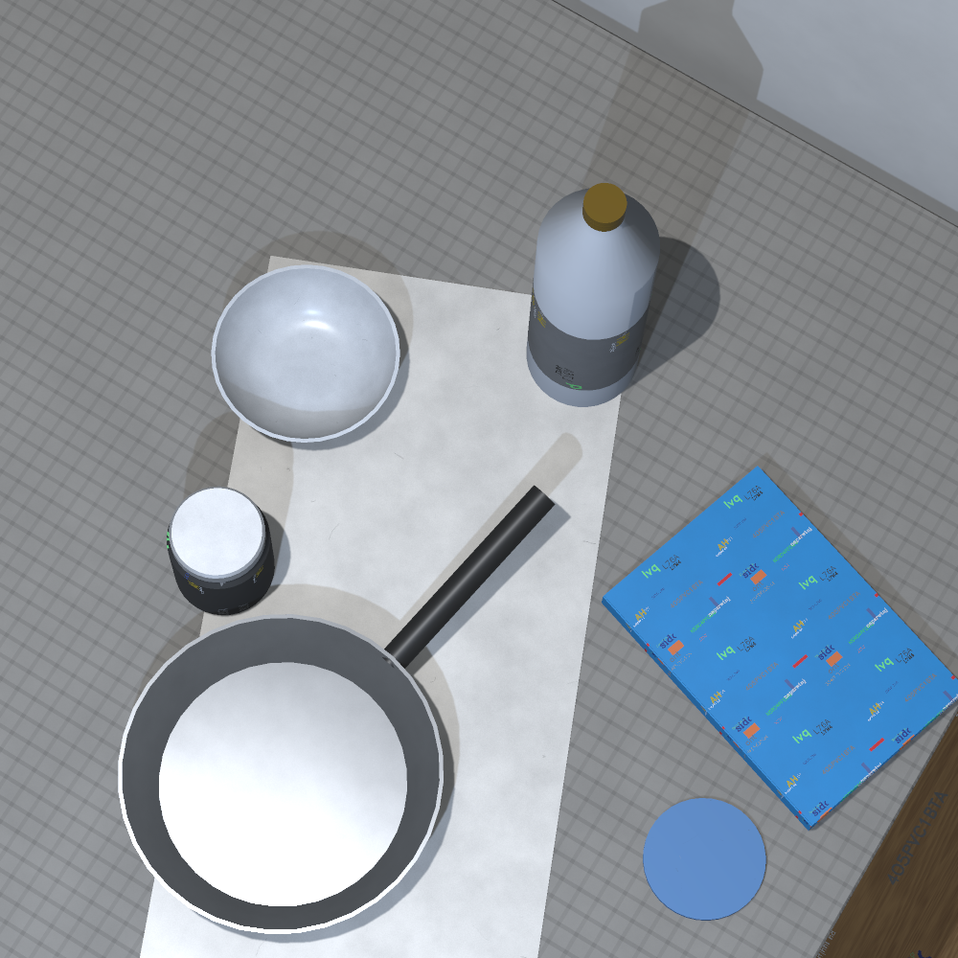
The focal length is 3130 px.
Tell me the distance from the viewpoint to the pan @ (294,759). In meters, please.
2.35 meters
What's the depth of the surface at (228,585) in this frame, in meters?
2.31 meters
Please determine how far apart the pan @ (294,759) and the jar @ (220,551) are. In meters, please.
0.17 meters
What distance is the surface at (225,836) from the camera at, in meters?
2.33 meters
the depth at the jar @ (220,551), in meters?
2.30 meters
